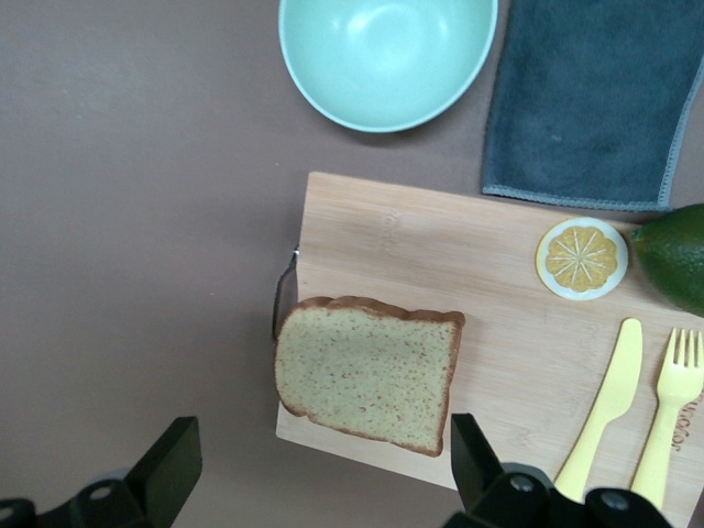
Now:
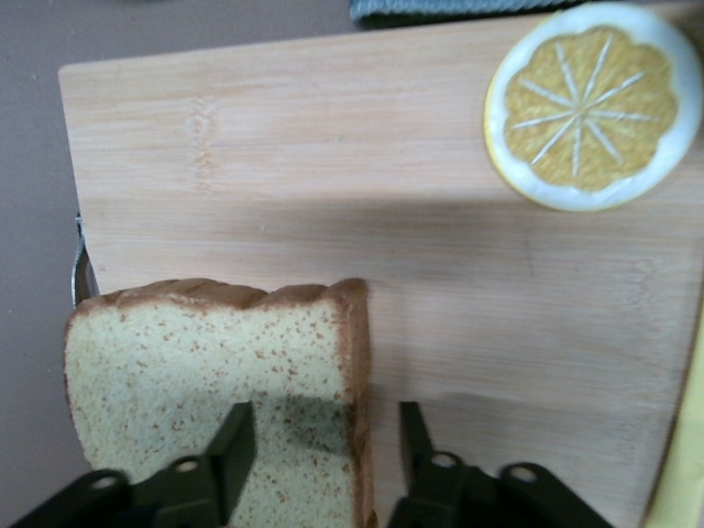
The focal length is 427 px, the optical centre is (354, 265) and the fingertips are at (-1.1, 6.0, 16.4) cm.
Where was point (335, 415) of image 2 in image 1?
[440, 377]
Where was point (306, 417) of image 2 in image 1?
[424, 377]
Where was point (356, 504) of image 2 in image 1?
[441, 424]
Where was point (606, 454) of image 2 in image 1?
[564, 410]
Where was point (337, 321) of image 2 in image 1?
[453, 332]
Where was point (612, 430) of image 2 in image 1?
[568, 399]
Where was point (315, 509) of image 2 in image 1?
[417, 425]
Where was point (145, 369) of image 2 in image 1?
[335, 343]
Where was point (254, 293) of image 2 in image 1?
[404, 311]
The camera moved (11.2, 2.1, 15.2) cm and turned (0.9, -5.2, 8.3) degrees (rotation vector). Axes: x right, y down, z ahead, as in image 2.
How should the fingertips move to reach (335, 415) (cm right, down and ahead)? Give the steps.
In image 1: (440, 377)
Lens distortion: small
With the camera's turn undone = (440, 377) rotated by (-0.9, 5.2, -8.3) degrees = (498, 370)
Disparity in x = 498 - 335 = 163 px
Pixels from centre = 498 - 354 = 144 px
Depth = (focal length * move right - pixels from centre * move ahead) / disparity = (427 * 11.2 - 144 * 15.2) / 163 = (4782.4 - 2188.8) / 163 = 2593.6 / 163 = 15.9 cm
Right of the camera = (x - centre x) * depth / focal length = (335 - 354) * 15.9 / 427 = -0.7 cm
Down from the camera = (y - centre y) * depth / focal length = (415 - 265) * 15.9 / 427 = 5.6 cm
From the fingertips = (right, down, depth) - fingertips = (-0.7, 5.6, 15.9) - (-1.1, 6.0, 16.4) = (0.4, -0.4, -0.5) cm
Between the fingers? yes
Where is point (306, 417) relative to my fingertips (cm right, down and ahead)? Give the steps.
In image 1: (424, 377)
Lens distortion: small
With the camera's turn undone = (424, 377) rotated by (-0.9, 5.2, -8.3) degrees = (481, 372)
Disparity in x = 481 - 306 = 175 px
Pixels from centre = 481 - 354 = 127 px
Depth = (focal length * move right - pixels from centre * move ahead) / disparity = (427 * 11.2 - 127 * 15.2) / 175 = (4782.4 - 1930.4) / 175 = 2852 / 175 = 16.3 cm
Right of the camera = (x - centre x) * depth / focal length = (306 - 354) * 16.3 / 427 = -1.8 cm
Down from the camera = (y - centre y) * depth / focal length = (417 - 265) * 16.3 / 427 = 5.8 cm
From the fingertips = (right, down, depth) - fingertips = (-1.8, 5.8, 16.3) - (-1.1, 6.0, 16.4) = (-0.7, -0.2, -0.1) cm
Between the fingers? yes
